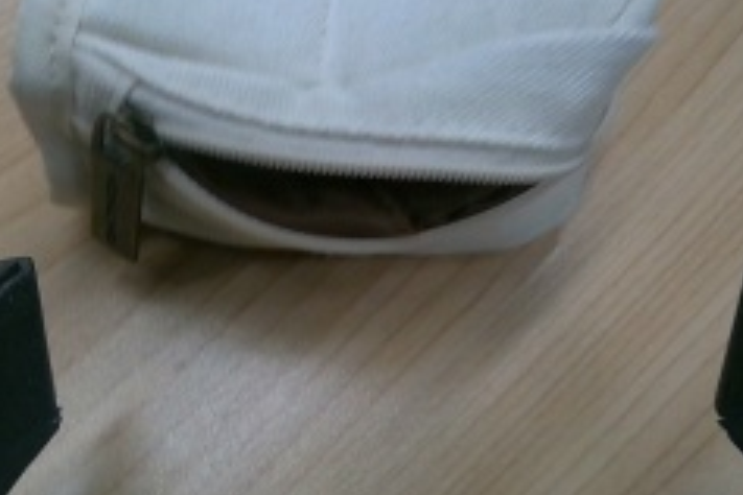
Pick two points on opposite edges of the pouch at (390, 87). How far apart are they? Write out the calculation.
Actual size ~ 9.1 cm
Edge pixels: (10, 87), (619, 87)
Apparent size = 619 - 10 = 609 px
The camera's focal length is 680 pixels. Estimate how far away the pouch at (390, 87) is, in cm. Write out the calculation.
Distance = focal length * actual size / apparent size = 680 * 9.1 / 609 = 10.2 cm
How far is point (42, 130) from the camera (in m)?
0.108
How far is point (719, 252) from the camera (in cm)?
14.0
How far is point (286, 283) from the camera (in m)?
0.129
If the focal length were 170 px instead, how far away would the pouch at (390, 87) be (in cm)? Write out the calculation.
Distance = focal length * actual size / apparent size = 170 * 9.1 / 609 = 2.5 cm
